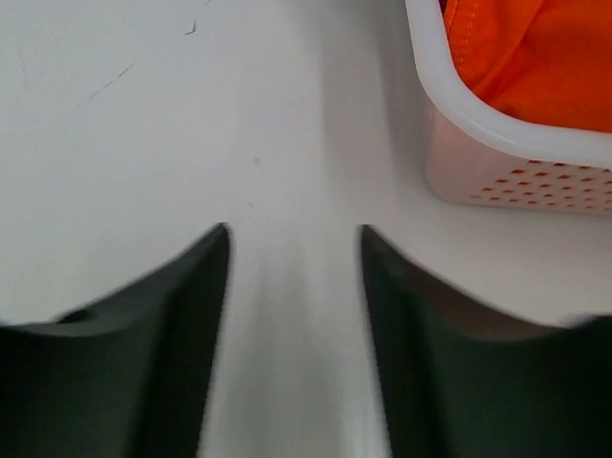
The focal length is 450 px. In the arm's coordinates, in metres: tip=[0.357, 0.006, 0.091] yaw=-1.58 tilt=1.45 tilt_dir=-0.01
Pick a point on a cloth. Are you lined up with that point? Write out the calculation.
Cloth: at (559, 46)
Going straight down, the gripper lands at: (287, 308)
Gap right in the picture ≈ 0.090 m
Gap up in the picture ≈ 0.060 m
Picture right, in the arm's axes = (cos(yaw), sin(yaw)) = (cos(-1.58), sin(-1.58)) = (-0.009, -1.000)
Picture up, in the arm's axes = (-sin(yaw), cos(yaw)) = (1.000, -0.009)
Move = gap right * picture right + gap up * picture up = 0.090 * (-0.009, -1.000) + 0.060 * (1.000, -0.009) = (0.059, -0.091) m
New position = tip + move = (0.357, 0.006) + (0.059, -0.091) = (0.416, -0.085) m
Distance to move = sqrt(0.059^2 + (-0.091)^2) = 0.108 m
Lined up (within 0.02 m)? 0.108 >= 0.02, so no
